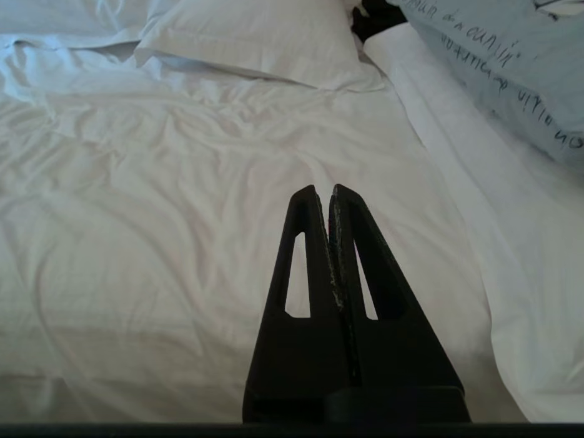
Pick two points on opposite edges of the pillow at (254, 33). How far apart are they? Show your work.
Real span ≈ 40.1 cm
Edge pixels: (151, 27), (353, 40)
Apparent span = √((353 - 151)² + (40 - 27)²) = 202 px
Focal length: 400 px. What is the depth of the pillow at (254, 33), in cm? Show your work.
Distance from the camera = focal length · real span / apparent span = 400 · 40.1 / 202 = 79.4 cm
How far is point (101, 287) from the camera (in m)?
0.392
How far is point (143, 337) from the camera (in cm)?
38.4
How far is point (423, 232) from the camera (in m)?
0.471
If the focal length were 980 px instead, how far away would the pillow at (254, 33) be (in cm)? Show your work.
Distance from the camera = focal length · real span / apparent span = 980 · 40.1 / 202 = 194.5 cm
